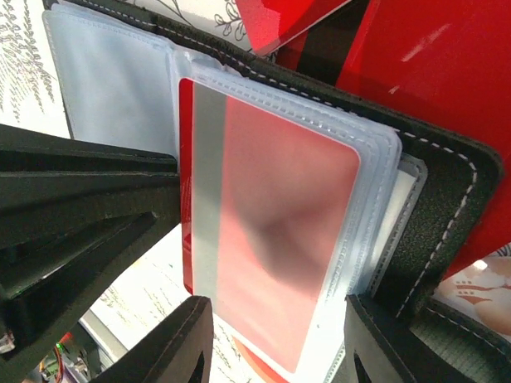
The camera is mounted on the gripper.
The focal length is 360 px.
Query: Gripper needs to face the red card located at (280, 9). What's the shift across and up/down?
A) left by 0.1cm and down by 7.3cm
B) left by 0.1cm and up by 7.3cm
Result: B
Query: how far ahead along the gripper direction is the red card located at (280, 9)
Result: 1.8cm
